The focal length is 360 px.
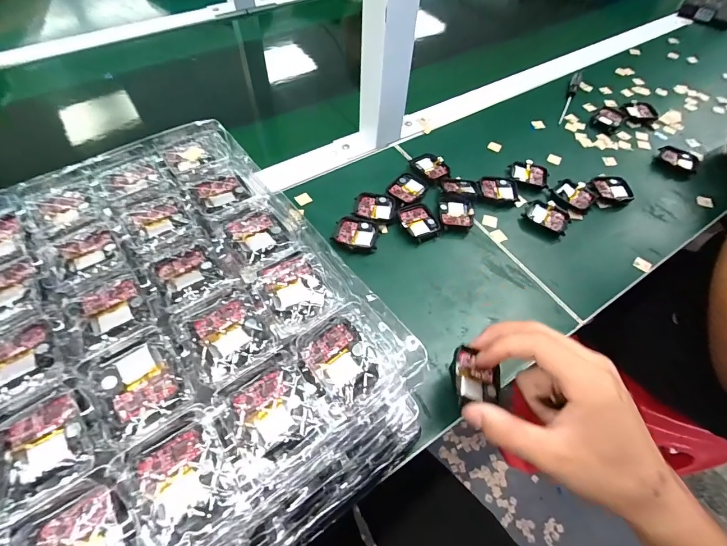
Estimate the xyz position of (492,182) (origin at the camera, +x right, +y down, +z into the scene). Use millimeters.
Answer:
(152, -107, 427)

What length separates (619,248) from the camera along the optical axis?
397 millimetres

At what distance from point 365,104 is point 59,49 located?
0.534 metres

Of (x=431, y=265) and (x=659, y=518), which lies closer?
(x=659, y=518)

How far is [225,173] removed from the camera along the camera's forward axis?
292 mm

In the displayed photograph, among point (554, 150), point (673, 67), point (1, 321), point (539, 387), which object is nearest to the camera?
point (1, 321)

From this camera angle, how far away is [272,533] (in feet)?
0.667

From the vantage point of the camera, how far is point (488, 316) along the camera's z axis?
34.1 centimetres

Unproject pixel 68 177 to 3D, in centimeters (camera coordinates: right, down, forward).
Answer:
(-22.9, -7.4, 28.1)

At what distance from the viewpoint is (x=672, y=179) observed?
1.483 ft

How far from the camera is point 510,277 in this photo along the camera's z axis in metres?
0.365

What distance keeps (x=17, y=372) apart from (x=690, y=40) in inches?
40.05

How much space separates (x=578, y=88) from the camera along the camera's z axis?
53.8cm

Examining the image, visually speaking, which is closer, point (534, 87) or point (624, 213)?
point (624, 213)

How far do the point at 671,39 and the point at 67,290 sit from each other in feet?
3.121

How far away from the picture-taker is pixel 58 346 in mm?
207

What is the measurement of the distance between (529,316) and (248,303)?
0.258m

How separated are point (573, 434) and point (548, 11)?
167.3cm

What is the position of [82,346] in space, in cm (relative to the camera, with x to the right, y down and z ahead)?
(-16.0, 4.2, 20.5)

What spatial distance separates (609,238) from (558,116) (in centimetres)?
20.8

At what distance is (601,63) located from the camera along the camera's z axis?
593mm

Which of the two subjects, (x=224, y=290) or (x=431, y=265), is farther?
(x=431, y=265)

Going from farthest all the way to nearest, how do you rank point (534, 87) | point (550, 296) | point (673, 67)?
point (673, 67) > point (534, 87) > point (550, 296)
